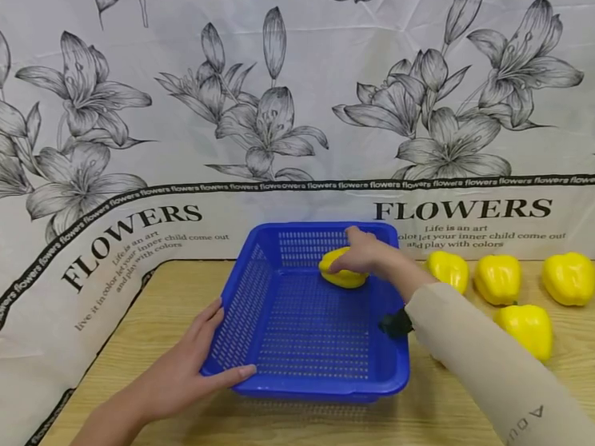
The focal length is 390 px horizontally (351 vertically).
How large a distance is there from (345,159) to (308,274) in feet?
0.840

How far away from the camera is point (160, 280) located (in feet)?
2.623

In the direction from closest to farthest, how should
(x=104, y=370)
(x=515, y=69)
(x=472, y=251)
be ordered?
(x=515, y=69), (x=104, y=370), (x=472, y=251)

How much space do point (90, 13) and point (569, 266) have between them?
81.1 centimetres

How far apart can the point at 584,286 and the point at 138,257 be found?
0.781 m

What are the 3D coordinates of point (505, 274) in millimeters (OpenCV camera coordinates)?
(333, 92, 600)

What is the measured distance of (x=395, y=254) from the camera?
1.527 ft

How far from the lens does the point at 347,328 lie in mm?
621

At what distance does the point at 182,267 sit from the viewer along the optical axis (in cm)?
81.7

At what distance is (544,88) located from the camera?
1.671 feet

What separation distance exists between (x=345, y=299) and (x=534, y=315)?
0.287 m

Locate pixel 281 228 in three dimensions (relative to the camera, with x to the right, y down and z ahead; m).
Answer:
(-0.029, 0.011, 0.729)

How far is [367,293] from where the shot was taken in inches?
26.22

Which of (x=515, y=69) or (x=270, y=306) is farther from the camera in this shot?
(x=270, y=306)

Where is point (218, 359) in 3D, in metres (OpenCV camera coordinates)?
(-0.104, 0.201, 0.525)

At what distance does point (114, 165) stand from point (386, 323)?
0.515 meters

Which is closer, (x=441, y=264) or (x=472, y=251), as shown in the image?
(x=441, y=264)

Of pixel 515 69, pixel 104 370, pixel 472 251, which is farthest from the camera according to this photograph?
pixel 472 251

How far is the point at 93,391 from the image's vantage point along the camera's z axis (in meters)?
0.595

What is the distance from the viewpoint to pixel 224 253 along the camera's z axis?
2.622 ft

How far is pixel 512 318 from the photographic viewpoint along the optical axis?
0.532 m

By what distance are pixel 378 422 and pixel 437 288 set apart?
0.234 m
